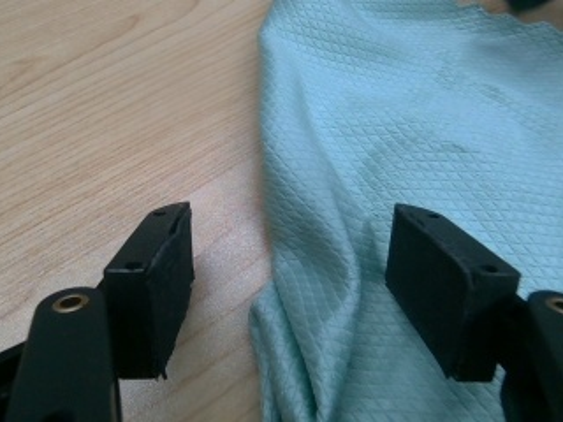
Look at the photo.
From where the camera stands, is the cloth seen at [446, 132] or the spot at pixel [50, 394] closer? spot at pixel [50, 394]
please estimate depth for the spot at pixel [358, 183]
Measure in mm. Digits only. 107
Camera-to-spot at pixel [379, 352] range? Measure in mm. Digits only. 85
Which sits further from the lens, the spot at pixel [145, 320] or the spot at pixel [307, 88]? spot at pixel [307, 88]
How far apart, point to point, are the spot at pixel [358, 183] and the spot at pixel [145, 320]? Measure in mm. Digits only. 67
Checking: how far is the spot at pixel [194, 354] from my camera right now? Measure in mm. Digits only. 96
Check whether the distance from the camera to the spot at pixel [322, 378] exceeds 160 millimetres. No
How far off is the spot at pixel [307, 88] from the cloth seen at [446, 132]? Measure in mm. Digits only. 50
